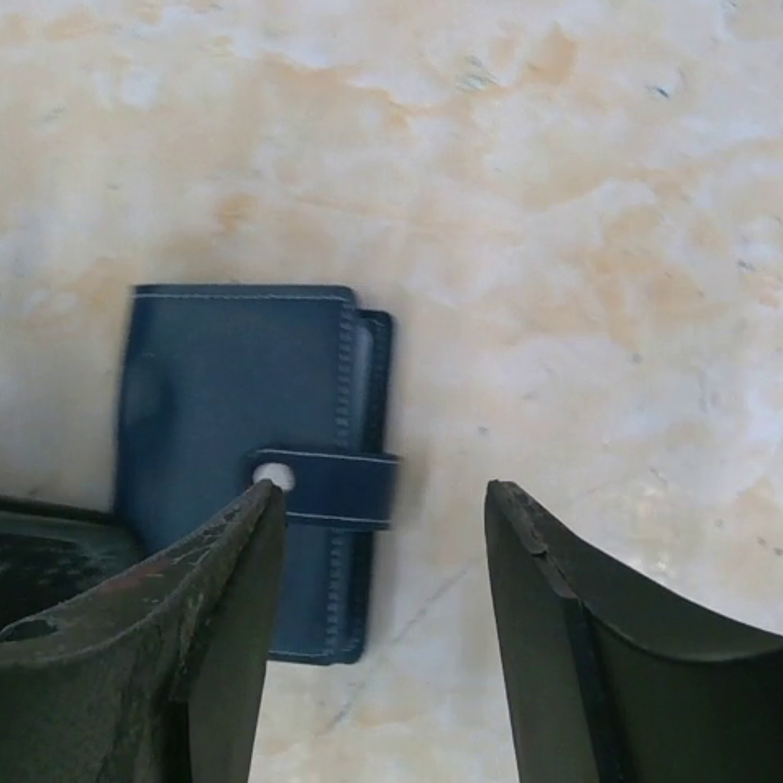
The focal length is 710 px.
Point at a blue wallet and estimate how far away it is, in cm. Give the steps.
Location: (255, 359)
Edges: (117, 464), (394, 478)
Span in pixels = √((394 − 117)² + (478 − 464)²) = 277 px
Actual span ≈ 8.1 cm
Distance = focal length × actual span ÷ span in pixels = 710 × 8.1 ÷ 277 = 20.8 cm
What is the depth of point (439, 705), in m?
0.206
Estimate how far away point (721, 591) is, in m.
0.202
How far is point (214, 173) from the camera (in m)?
0.227
